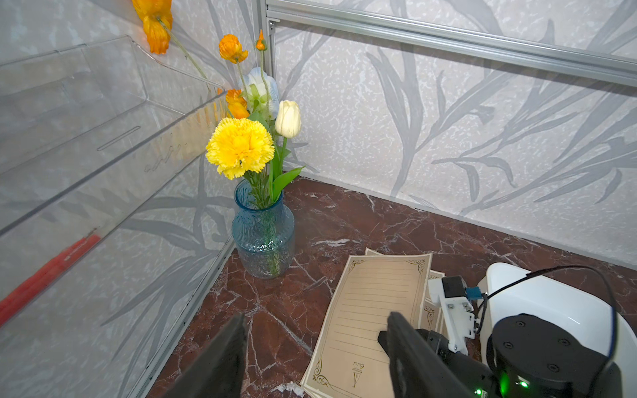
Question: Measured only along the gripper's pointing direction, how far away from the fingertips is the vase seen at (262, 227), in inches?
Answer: 10.2 in

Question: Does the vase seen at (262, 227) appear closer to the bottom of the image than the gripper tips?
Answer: No

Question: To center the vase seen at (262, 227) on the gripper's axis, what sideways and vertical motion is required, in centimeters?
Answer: Left 9.4 cm, then down 12.8 cm

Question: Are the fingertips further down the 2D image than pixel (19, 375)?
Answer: No

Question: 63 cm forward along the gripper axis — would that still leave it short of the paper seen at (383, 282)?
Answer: No

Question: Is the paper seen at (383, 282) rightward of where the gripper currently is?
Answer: Yes

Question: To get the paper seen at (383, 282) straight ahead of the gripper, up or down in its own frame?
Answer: Down

